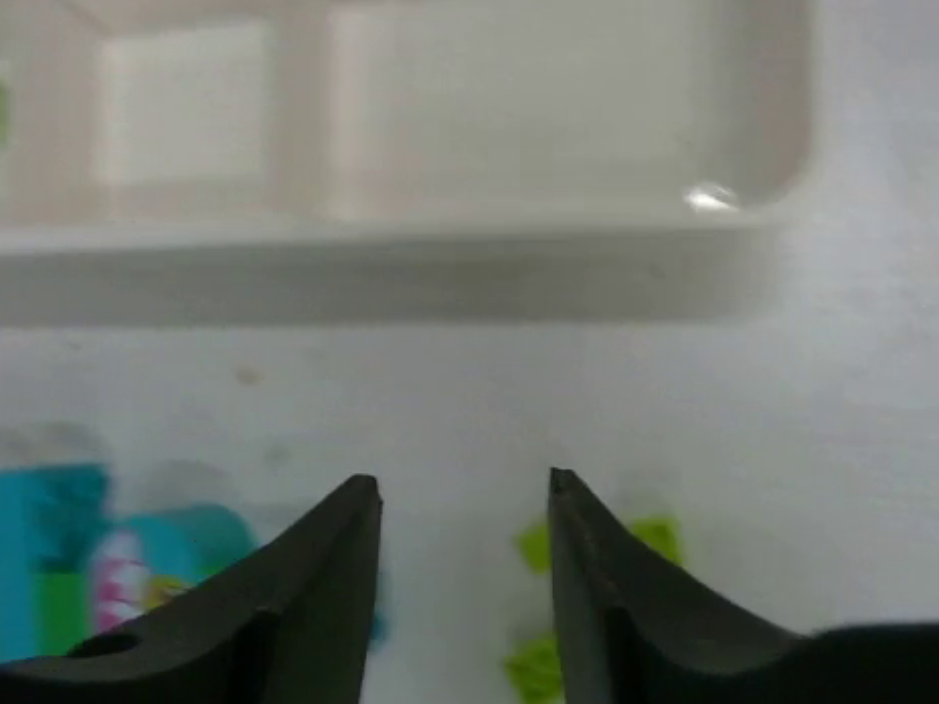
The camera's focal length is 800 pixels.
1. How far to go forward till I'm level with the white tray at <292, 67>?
13.8 centimetres ahead.
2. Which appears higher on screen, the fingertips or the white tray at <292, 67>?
The white tray at <292, 67> is higher in the image.
